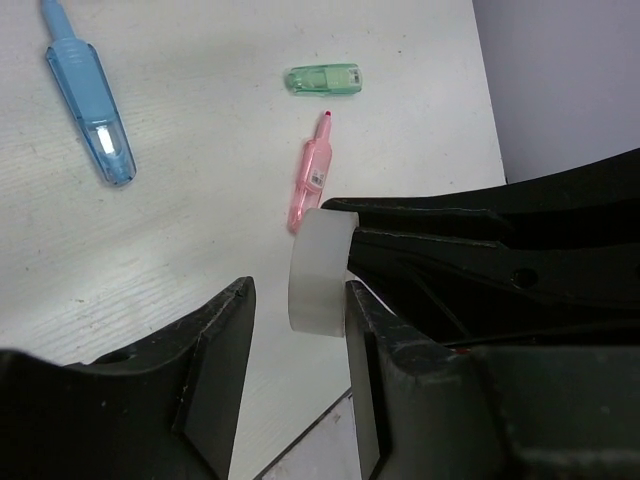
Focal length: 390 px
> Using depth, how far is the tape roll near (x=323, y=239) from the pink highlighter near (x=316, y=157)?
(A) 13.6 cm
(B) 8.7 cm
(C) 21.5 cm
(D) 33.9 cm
(C)
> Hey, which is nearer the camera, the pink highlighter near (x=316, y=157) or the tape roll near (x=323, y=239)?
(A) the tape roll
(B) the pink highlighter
(A)
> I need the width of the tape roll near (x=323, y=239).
2.1 cm
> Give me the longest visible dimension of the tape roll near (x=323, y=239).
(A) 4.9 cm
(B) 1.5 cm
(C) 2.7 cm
(A)
